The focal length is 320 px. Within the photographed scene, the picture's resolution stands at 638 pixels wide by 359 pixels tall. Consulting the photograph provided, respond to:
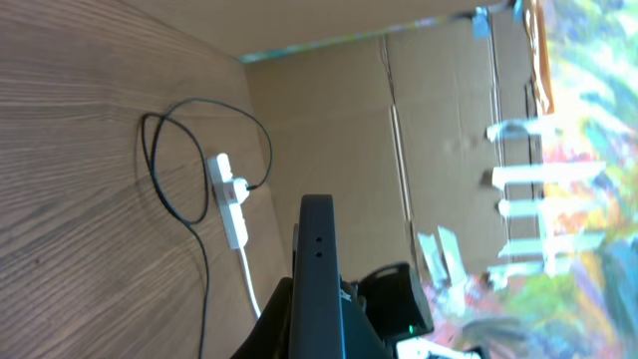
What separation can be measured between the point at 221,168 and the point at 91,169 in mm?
307

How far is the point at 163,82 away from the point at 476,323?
118.4 centimetres

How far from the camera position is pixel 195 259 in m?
0.558

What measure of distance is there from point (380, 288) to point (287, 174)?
0.790m

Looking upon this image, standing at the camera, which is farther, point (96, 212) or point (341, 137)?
point (341, 137)

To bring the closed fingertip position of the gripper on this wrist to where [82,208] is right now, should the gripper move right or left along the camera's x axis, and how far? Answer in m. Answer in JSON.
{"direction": "left", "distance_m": 0.258}

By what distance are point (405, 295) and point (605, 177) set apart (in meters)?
1.077

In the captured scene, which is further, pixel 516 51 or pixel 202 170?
pixel 516 51

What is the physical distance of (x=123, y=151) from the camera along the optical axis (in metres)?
0.427

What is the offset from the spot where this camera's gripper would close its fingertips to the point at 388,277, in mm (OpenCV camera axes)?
(64, 57, 204)

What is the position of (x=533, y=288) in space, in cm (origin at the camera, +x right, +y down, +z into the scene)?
(71.0, 36.0, 106.5)

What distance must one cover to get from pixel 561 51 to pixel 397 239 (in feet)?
2.415

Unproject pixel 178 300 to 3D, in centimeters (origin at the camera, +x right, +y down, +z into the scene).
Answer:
(-21.5, 18.4, 49.2)

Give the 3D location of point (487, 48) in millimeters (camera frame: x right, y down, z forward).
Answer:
(491, -384, 938)

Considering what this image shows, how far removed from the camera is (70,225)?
0.332 m

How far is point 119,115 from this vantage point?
430mm

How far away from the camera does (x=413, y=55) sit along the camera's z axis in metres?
0.956

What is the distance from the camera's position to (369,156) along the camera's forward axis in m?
1.023

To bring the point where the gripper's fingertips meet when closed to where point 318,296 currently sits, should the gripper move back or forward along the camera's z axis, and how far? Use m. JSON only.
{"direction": "back", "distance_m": 0.017}

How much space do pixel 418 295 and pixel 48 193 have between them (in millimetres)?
367

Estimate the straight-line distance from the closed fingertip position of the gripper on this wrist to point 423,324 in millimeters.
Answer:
225

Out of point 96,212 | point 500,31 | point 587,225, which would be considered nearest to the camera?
point 96,212

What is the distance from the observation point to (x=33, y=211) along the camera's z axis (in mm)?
298

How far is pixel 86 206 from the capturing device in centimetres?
35.5

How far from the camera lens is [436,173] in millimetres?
1015

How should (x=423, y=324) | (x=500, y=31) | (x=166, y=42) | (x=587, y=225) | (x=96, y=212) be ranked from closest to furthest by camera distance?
(x=423, y=324) < (x=96, y=212) < (x=166, y=42) < (x=500, y=31) < (x=587, y=225)

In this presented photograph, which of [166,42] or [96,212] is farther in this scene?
[166,42]
